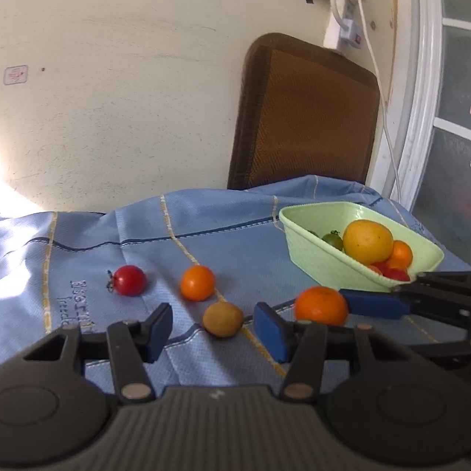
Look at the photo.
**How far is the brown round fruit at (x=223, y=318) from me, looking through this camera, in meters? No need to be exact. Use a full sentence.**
Seen from the camera, the brown round fruit at (x=223, y=318) lies at a depth of 0.19 meters.

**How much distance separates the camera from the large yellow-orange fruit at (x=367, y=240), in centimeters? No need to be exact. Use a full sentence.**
The large yellow-orange fruit at (x=367, y=240) sits 27 centimeters from the camera.

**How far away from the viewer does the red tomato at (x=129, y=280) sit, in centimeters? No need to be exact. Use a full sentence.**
The camera is separated from the red tomato at (x=129, y=280) by 22 centimeters.

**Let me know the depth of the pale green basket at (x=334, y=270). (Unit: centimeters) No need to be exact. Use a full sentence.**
The distance from the camera to the pale green basket at (x=334, y=270) is 24 centimeters.

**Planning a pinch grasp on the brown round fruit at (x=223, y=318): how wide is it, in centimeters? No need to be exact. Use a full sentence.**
Edge to edge, the brown round fruit at (x=223, y=318) spans 3 centimeters.

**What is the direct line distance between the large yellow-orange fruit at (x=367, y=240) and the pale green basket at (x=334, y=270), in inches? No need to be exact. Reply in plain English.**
Straight-line distance, the large yellow-orange fruit at (x=367, y=240) to the pale green basket at (x=334, y=270): 3 inches.

